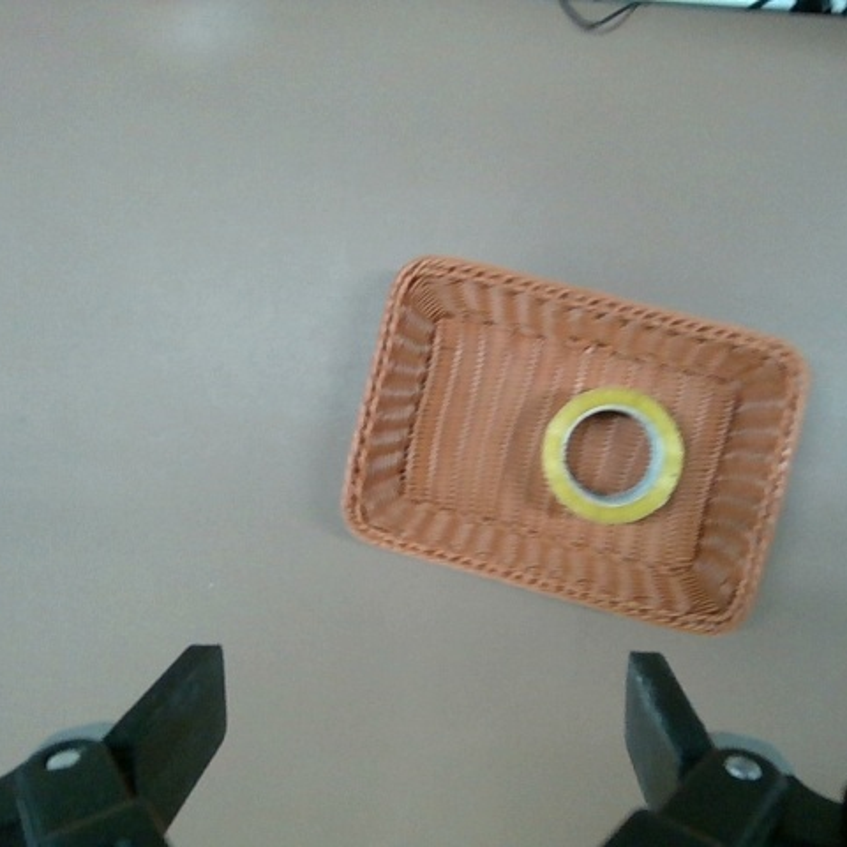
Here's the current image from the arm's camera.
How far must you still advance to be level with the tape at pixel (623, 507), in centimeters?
Estimated 41.5 cm.
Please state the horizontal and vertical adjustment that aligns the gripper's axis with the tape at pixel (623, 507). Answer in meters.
The gripper should go 0.140 m to the right and 0.039 m down.
